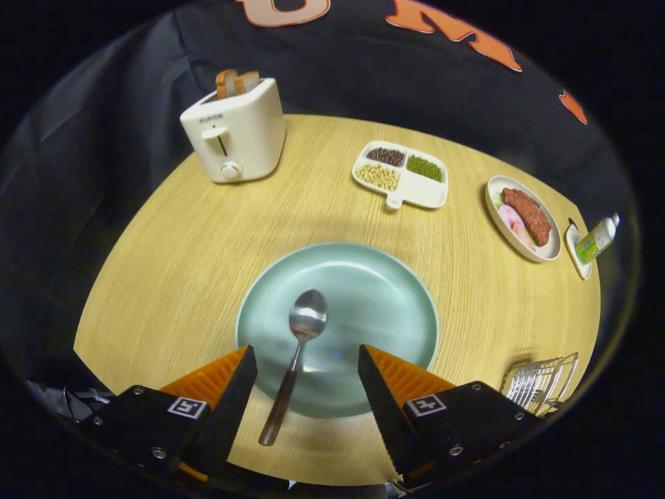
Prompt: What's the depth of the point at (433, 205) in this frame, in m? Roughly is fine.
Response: The point at (433, 205) sits about 0.31 m away.

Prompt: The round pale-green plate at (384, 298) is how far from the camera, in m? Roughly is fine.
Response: Somewhere near 0.24 m.

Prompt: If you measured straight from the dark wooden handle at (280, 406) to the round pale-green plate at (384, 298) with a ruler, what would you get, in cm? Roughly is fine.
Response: They're about 17 cm apart.

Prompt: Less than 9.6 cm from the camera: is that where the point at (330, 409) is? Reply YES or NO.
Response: NO

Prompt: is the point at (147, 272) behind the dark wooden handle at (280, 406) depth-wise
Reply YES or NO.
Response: YES

